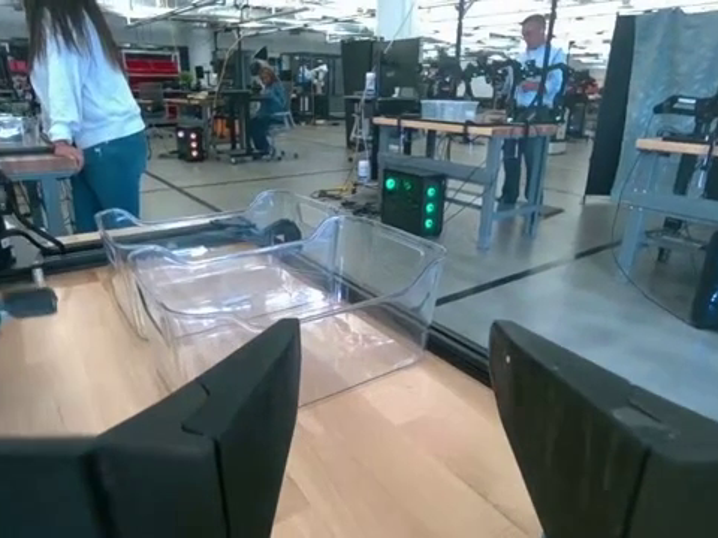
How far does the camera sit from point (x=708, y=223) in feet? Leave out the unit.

8.4

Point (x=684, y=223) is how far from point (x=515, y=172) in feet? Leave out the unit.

3.7

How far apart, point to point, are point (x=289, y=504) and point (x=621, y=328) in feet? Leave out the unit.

8.2

